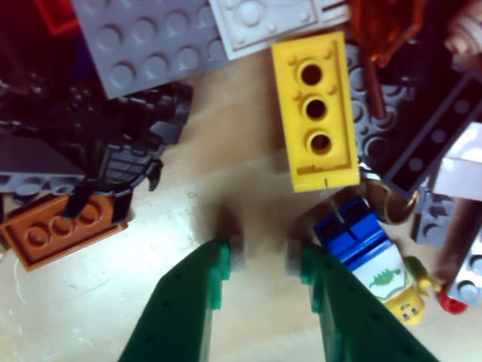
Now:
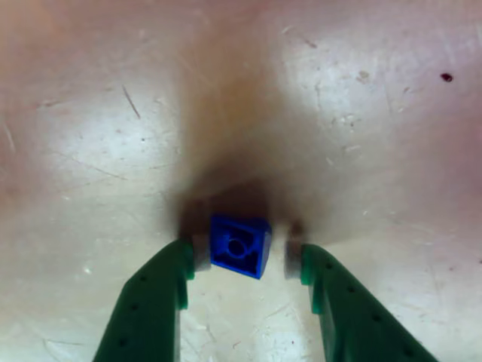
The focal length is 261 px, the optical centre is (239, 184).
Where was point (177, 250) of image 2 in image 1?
on the gripper
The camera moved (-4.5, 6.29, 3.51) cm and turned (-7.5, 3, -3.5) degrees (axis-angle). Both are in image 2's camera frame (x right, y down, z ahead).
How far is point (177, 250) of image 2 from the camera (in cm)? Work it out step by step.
In image 1: it moves with the camera, so can't triangulate
Depth ≈ 11.1 cm
